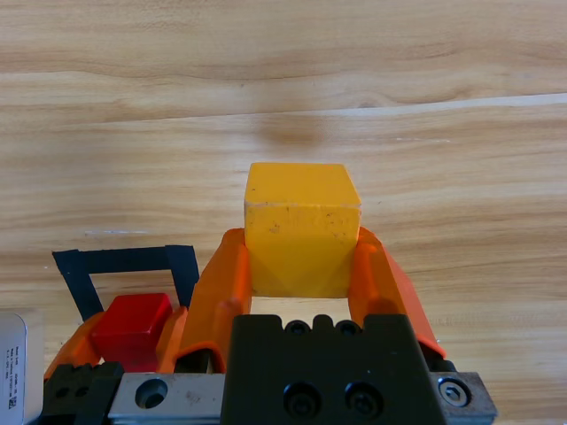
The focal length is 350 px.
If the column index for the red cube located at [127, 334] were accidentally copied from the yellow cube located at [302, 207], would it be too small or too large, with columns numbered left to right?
Too large.
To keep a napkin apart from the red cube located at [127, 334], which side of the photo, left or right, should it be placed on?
Right.
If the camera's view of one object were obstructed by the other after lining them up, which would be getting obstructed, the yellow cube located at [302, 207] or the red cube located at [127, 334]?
The red cube.
